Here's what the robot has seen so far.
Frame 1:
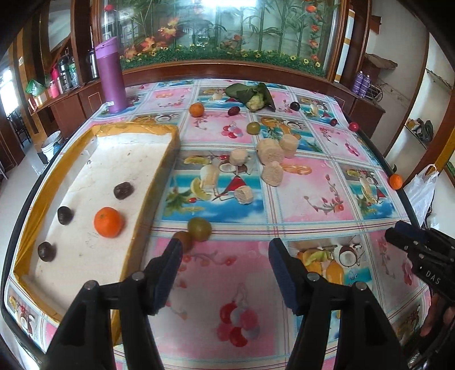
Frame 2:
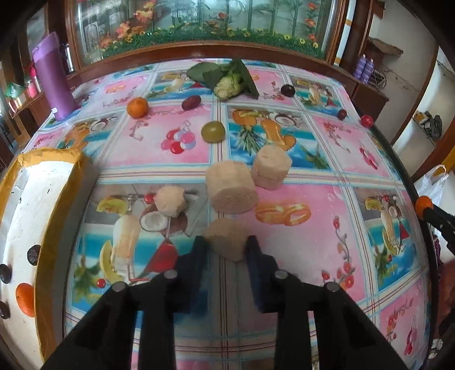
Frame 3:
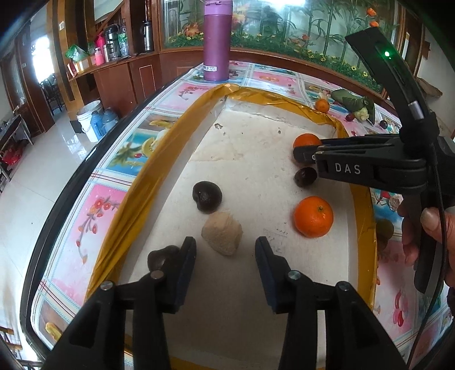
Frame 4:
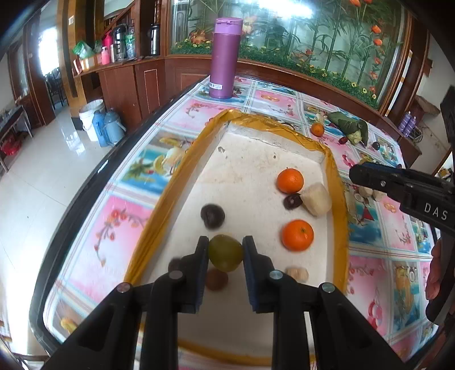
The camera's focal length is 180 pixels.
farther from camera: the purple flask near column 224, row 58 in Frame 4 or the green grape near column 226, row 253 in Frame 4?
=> purple flask
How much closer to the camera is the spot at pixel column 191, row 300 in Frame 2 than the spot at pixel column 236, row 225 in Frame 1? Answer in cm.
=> 12.8
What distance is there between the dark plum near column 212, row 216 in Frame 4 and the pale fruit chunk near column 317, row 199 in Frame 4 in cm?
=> 12.6
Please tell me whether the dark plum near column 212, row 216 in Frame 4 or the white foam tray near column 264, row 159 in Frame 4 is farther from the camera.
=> white foam tray
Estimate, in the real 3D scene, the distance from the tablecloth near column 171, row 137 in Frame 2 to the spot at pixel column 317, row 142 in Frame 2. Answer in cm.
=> 19.0
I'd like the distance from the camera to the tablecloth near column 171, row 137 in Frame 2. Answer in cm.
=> 18.9
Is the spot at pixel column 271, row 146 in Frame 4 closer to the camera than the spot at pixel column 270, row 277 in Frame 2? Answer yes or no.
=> No.
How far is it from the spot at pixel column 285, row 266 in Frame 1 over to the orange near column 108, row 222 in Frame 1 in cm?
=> 17.1
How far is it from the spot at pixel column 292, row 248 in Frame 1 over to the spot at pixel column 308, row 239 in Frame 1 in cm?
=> 2.6
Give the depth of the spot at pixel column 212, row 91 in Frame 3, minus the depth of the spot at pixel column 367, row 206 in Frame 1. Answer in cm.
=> -3.0
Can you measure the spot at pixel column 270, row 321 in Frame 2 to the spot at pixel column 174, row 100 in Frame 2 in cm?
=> 30.2
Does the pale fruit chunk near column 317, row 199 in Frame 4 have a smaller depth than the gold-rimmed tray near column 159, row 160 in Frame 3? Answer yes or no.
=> No.
